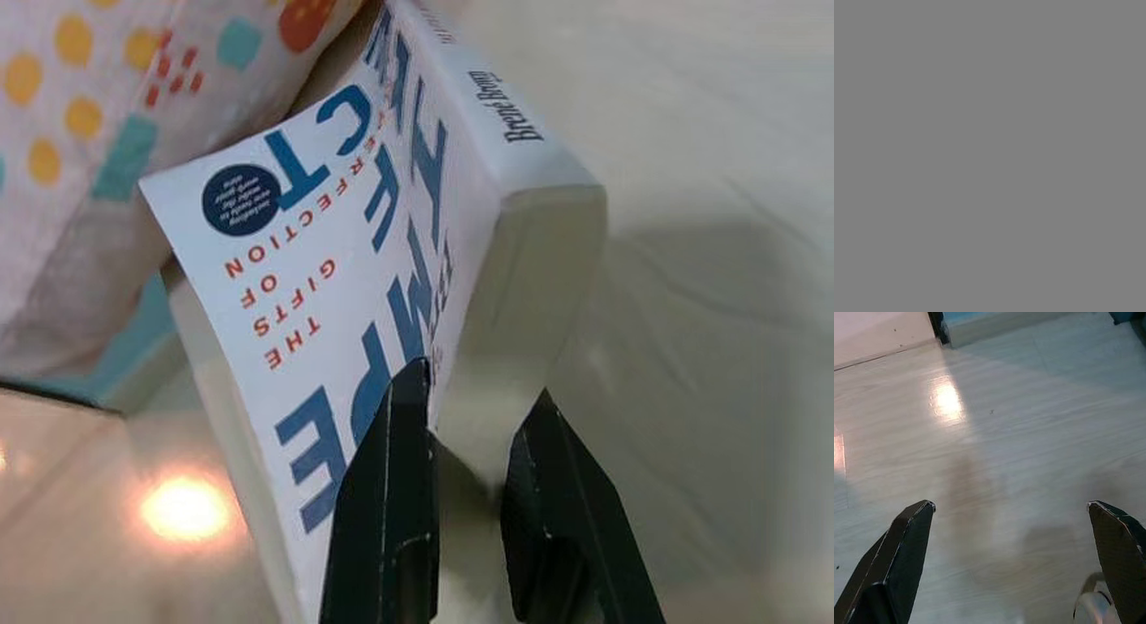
1. Guess how far the point at 116,502 is from the lens. Use a full sentence.
From where the picture was taken, the point at 116,502 is about 33.2 inches away.
2. The point at 158,151 or the book at 378,248: which one is nearer the camera? Use a full sentence.
Between the point at 158,151 and the book at 378,248, the one that comes first in depth is the book at 378,248.
3. Camera-to-point at 381,244 range? Use a full sentence.
The point at 381,244 sits 5.8 inches from the camera.
4. does the point at 581,233 sit further than 3 inches away from the lens
no
5. Compute the depth of the point at 154,494 in camera coordinates. Use a full sentence.
The point at 154,494 lies at roughly 32.3 inches from the camera.
